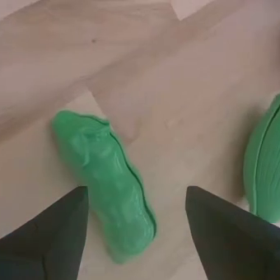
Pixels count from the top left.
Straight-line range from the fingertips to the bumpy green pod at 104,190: 0.03 meters.
